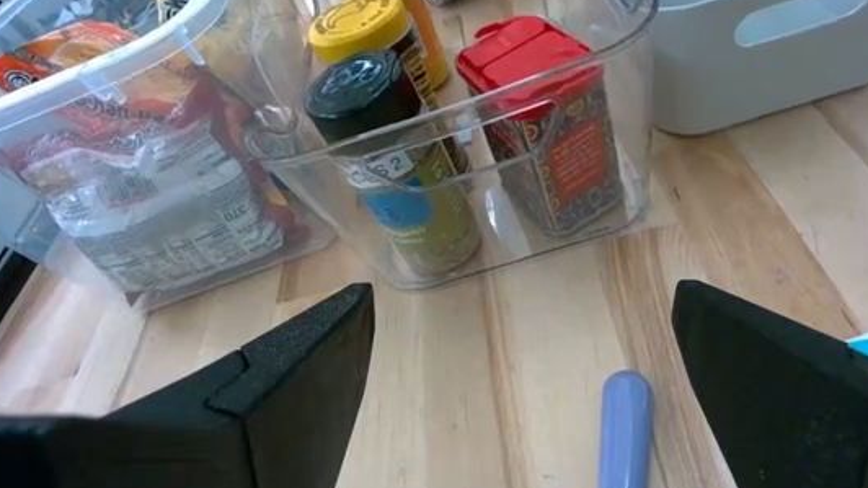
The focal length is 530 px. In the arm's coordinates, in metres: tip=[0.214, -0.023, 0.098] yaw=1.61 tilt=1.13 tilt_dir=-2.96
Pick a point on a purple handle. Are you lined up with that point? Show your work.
Purple handle: pixel (627, 426)
Where the gripper would land if lowered straight down: (598, 468)
Offset right in the picture ≈ 0.013 m
Offset up in the picture ≈ 0.013 m
Picture right, in the arm's axes = (cos(yaw), sin(yaw)) = (cos(1.61), sin(1.61)) = (-0.039, 0.999)
Picture up, in the arm's axes = (-sin(yaw), cos(yaw)) = (-0.999, -0.039)
Move = offset right × picture right + offset up × picture up = 0.013 × (-0.039, 0.999) + 0.013 × (-0.999, -0.039) = (-0.013, 0.012) m
New position = tip + move = (0.214, -0.023) + (-0.013, 0.012) = (0.201, -0.011) m
Length of the move = √((-0.013)² + 0.012²) = 0.018 m
Lined up (within 0.02 m)? 0.018 < 0.02, so yes
